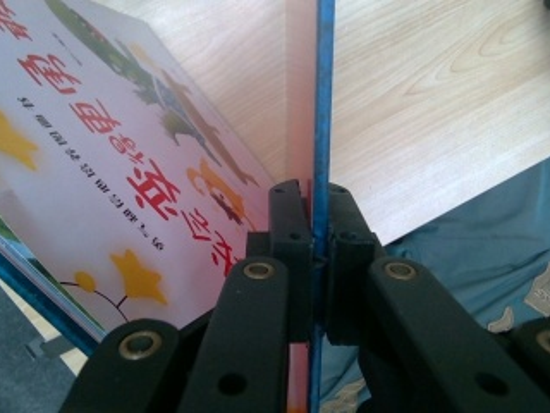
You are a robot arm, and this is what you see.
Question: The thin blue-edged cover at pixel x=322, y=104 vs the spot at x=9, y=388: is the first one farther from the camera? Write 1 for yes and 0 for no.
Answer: 0

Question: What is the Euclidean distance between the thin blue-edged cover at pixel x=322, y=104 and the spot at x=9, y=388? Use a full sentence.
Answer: The straight-line distance between the thin blue-edged cover at pixel x=322, y=104 and the spot at x=9, y=388 is 148.8 cm.

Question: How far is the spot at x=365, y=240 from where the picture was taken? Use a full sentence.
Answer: Along the camera's viewing axis, the spot at x=365, y=240 is 8.3 cm out.

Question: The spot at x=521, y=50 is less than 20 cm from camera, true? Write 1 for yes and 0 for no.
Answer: 0

